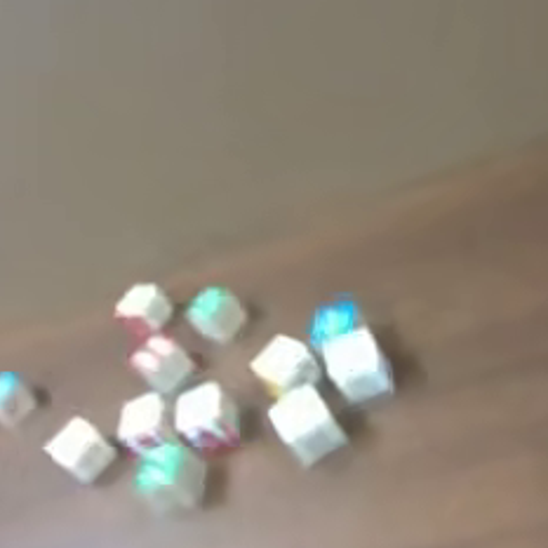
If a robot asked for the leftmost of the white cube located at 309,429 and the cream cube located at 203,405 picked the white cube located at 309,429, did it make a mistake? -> yes
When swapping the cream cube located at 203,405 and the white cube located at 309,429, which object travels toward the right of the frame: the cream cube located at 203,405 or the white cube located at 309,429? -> the cream cube
